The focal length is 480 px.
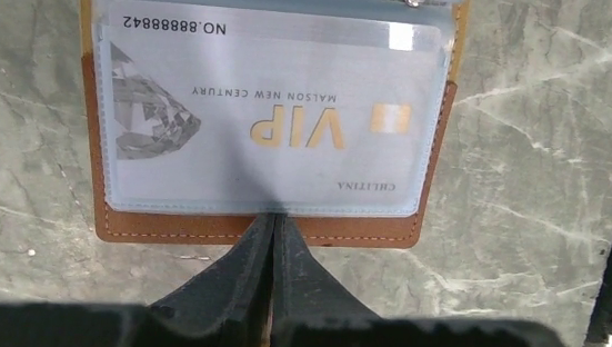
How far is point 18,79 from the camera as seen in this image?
127 mm

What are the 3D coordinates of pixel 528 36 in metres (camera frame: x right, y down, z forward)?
(0.067, -0.042, 0.145)

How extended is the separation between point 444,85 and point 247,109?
0.179 ft

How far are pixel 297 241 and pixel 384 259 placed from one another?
0.063 metres

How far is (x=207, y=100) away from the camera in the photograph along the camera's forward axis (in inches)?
4.98

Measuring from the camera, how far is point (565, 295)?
190mm

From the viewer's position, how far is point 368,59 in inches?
4.97

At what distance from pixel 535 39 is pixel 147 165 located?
12.1cm

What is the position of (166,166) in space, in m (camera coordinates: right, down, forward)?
(-0.039, -0.002, 0.133)

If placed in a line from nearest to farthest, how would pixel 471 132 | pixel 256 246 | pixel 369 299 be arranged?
pixel 256 246
pixel 471 132
pixel 369 299

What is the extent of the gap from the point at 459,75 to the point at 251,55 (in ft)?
0.214

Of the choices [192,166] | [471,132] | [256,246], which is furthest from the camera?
[471,132]

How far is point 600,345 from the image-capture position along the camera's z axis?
0.671 feet

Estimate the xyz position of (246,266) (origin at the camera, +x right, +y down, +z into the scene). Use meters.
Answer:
(-0.013, 0.019, 0.100)

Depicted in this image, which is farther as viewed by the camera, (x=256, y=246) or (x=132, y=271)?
(x=132, y=271)

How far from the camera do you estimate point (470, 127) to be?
0.154 meters

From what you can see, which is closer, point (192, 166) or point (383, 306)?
point (192, 166)

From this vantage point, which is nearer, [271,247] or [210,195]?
[271,247]

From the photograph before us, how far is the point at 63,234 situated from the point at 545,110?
158 mm

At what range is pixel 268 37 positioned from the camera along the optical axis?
0.397ft

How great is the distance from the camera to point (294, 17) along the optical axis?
0.392ft

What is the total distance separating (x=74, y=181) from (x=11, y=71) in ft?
0.114

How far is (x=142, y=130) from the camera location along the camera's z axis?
127 millimetres
